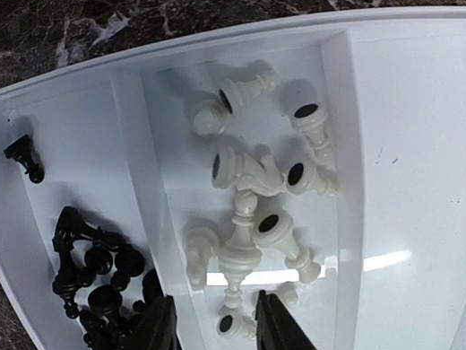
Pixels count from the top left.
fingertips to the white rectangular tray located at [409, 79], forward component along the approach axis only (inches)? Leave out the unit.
2.3
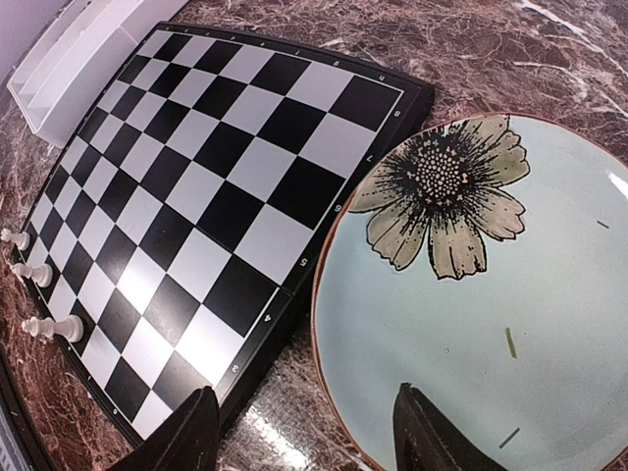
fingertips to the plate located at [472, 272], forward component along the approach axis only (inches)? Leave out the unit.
2.5
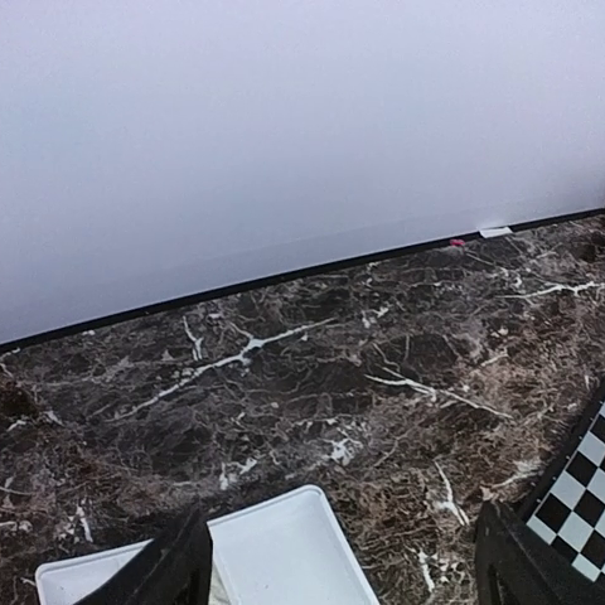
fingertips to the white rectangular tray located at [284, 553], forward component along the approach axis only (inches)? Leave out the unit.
6.0
